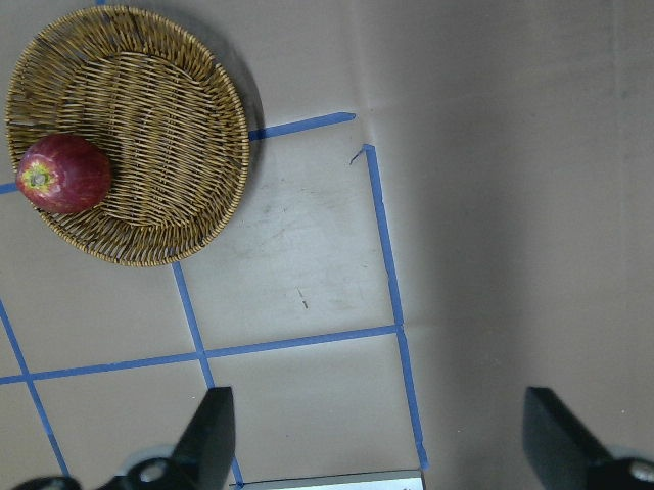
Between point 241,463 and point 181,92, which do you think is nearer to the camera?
point 181,92

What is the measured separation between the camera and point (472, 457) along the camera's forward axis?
571mm

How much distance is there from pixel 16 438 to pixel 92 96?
0.469 m

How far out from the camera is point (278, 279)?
52.9cm

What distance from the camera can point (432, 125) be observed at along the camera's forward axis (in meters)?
0.467

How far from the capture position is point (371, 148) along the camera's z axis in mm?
479

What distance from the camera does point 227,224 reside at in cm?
51.6

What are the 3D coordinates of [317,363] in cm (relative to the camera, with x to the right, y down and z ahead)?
(-2.2, 13.9, 55.5)

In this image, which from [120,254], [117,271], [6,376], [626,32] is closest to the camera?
[626,32]

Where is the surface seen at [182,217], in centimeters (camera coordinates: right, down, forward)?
(-16.3, -2.8, 50.8)

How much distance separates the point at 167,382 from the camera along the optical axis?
0.582 m

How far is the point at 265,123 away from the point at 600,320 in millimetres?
408

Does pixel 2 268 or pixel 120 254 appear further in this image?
pixel 2 268

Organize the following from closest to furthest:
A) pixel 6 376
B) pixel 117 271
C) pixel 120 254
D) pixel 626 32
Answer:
pixel 626 32 < pixel 120 254 < pixel 117 271 < pixel 6 376

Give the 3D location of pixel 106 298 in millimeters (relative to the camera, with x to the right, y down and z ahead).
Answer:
(-267, 63, 557)

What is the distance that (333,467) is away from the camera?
23.39 inches

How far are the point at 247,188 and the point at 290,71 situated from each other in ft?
0.411

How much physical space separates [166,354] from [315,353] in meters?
0.180

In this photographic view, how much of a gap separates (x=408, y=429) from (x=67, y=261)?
1.452 ft

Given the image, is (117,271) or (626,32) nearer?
(626,32)

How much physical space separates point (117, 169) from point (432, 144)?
0.328 meters

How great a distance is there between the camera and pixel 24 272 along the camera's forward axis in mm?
557

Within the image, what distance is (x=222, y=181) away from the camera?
48.8cm
